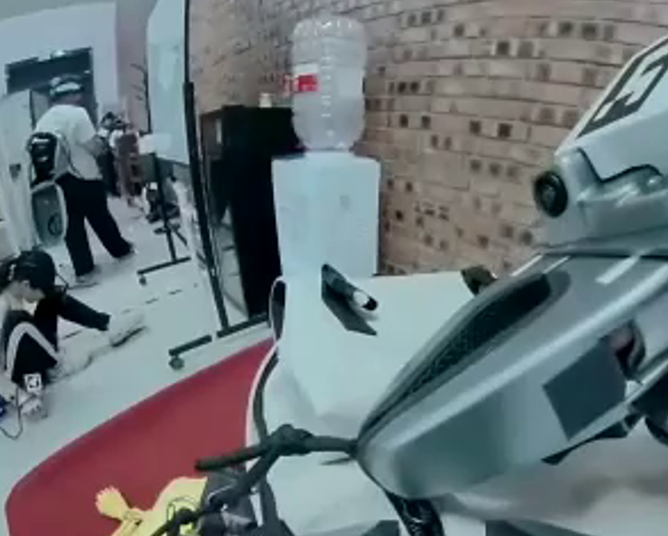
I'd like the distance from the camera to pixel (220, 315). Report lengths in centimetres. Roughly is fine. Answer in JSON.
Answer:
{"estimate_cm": 165}
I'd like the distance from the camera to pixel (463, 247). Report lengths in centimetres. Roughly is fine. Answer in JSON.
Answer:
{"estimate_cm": 117}
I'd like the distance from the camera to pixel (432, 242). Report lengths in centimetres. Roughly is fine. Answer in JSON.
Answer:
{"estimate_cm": 129}
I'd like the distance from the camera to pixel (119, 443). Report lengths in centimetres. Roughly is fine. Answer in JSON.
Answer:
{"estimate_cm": 27}
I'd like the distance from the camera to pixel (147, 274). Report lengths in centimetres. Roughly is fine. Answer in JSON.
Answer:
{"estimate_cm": 268}
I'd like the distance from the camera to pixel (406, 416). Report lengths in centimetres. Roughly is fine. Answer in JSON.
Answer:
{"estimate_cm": 10}
